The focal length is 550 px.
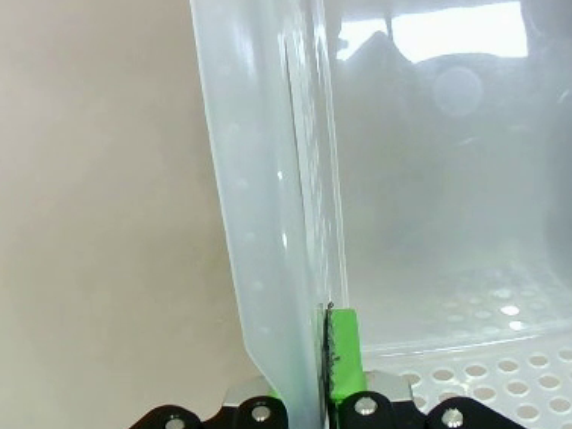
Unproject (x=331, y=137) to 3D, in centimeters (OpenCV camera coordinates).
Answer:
(1.6, -2.7, 18.8)

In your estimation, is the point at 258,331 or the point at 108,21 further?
the point at 108,21

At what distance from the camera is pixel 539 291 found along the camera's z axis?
20.6 cm

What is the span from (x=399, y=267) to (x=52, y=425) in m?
0.198

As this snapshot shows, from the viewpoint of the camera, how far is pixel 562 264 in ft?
0.657

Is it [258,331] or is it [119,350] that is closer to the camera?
[258,331]

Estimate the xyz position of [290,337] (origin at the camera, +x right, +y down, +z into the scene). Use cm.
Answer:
(0.1, 2.3, 9.9)

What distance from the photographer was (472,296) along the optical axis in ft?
0.686

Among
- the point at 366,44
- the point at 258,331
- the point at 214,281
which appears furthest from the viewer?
the point at 214,281

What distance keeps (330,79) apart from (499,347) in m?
0.131

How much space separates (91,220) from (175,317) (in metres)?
0.052

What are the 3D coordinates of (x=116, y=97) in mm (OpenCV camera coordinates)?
(-61, -41, 188)

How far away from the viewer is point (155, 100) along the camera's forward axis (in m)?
0.186

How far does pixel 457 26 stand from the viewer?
0.169 metres

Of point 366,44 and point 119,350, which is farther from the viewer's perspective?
point 119,350

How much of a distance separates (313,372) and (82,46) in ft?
0.464

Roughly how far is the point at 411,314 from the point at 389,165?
0.064m

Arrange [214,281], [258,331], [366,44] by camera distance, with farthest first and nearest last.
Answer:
[214,281]
[366,44]
[258,331]

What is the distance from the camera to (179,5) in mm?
172

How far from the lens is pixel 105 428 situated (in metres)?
0.254

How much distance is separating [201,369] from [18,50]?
0.491ft

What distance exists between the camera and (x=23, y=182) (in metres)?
0.206

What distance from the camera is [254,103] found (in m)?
0.082
